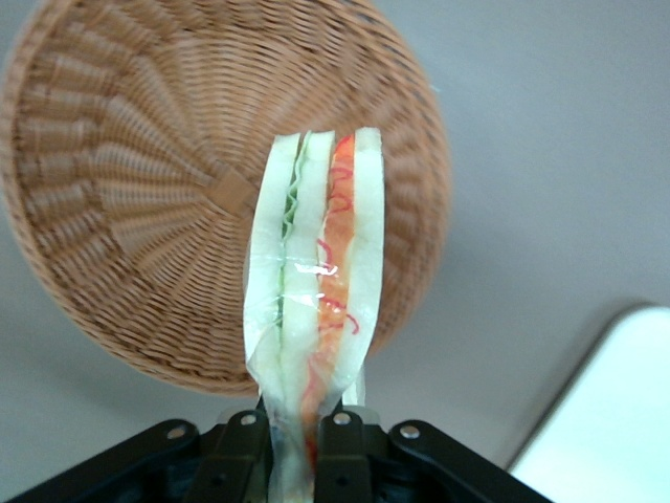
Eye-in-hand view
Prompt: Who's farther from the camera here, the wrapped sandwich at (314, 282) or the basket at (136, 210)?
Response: The basket.

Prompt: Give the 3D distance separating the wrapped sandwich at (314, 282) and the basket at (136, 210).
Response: 22.2 cm.

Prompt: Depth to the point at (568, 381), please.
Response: 34.4 cm.

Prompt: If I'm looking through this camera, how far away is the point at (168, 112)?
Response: 28.5 cm.

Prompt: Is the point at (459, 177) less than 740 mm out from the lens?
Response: Yes.

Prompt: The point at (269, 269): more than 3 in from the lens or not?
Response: Yes.

